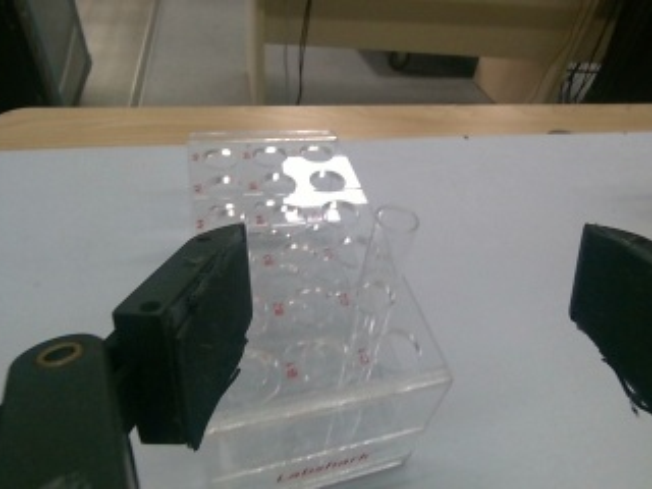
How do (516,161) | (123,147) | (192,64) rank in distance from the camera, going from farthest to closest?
(192,64) → (516,161) → (123,147)

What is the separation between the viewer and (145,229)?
0.282 metres

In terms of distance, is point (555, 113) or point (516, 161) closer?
point (516, 161)

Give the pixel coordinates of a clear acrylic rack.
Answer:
[316, 337]

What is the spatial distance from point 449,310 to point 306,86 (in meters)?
1.844

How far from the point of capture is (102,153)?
1.091 feet

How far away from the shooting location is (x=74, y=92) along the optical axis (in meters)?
1.525

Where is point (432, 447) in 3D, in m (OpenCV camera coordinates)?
(0.048, 0.092, 0.195)

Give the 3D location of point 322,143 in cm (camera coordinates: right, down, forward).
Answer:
(-0.1, -5.4, 23.8)

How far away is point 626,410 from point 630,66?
146.4 cm

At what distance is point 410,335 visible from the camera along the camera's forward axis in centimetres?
15.5

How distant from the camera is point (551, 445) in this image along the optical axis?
199 mm

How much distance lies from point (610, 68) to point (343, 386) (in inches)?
61.93

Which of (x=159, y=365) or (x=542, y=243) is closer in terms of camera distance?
(x=159, y=365)

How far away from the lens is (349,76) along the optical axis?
2076 mm

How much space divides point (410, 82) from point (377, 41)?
67.2 centimetres

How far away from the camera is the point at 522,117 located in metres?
0.498

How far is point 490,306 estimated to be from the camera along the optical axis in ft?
0.847
